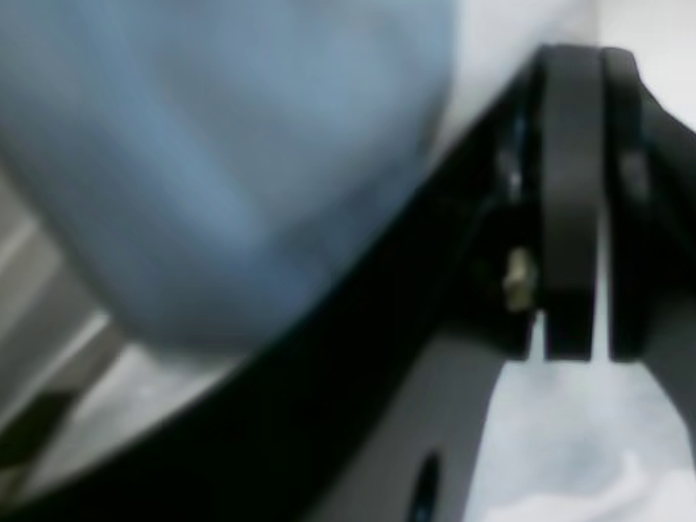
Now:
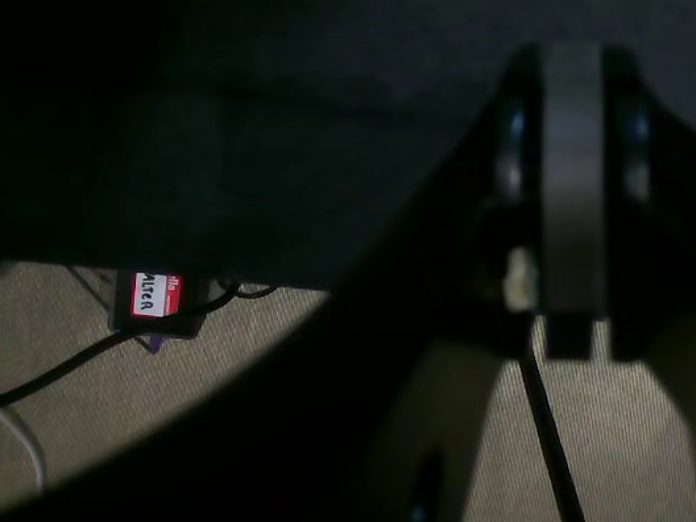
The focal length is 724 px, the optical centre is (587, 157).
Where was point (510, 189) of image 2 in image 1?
on the gripper
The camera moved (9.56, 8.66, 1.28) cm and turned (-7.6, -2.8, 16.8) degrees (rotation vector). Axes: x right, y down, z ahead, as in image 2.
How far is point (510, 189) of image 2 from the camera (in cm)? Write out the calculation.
Same point in image 1: it moves with the camera, so can't triangulate
Depth by eye ≈ 8.7 cm
